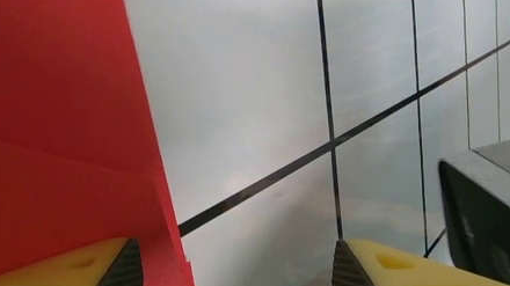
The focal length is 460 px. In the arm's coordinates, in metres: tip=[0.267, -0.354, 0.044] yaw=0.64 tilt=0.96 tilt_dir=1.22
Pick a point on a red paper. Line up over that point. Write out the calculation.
Red paper: pixel (9, 151)
Going straight down, the gripper lands at: (162, 237)
Gap right in the picture ≈ -0.030 m
Gap up in the picture ≈ 0.023 m
Picture right, in the arm's axes = (cos(yaw), sin(yaw)) = (cos(0.64), sin(0.64)) = (0.802, 0.597)
Picture up, in the arm's axes = (-sin(yaw), cos(yaw)) = (-0.597, 0.802)
Move = gap right × picture right + gap up × picture up = -0.030 × (0.802, 0.597) + 0.023 × (-0.597, 0.802) = (-0.038, 0.001) m
New position = tip + move = (0.267, -0.354) + (-0.038, 0.001) = (0.229, -0.353) m
Distance to move = √((-0.038)² + 0.001²) = 0.038 m
Lined up to begin with (within 0.02 m)? 0.038 ≥ 0.02, so no
